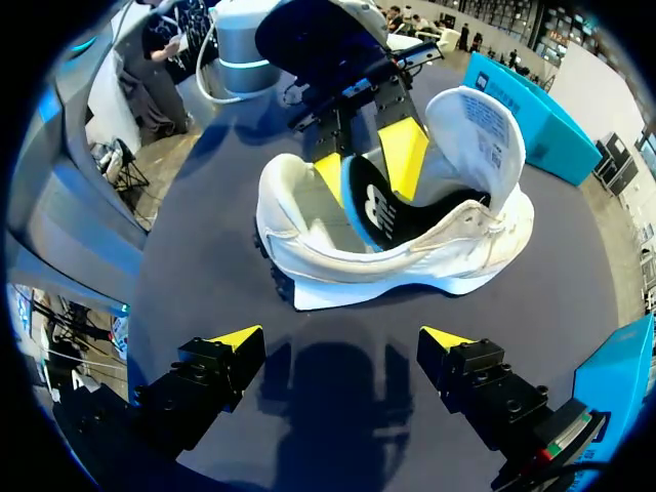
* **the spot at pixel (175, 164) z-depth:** 138.0 cm
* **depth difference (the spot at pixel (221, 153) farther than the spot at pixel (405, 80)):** 17.1 cm
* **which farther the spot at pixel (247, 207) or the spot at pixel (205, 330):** The spot at pixel (247, 207)
